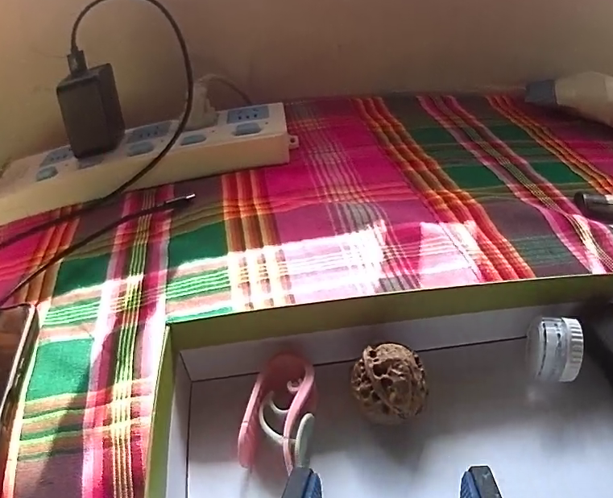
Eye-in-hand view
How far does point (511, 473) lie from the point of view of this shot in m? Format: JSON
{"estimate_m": 0.154}
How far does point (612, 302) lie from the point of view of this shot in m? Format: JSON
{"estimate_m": 0.192}
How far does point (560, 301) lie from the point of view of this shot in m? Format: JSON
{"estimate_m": 0.195}
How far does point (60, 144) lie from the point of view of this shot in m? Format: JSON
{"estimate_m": 0.448}
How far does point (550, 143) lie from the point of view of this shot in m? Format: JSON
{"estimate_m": 0.397}
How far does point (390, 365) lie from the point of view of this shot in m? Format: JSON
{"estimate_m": 0.170}
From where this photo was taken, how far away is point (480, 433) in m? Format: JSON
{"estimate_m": 0.170}
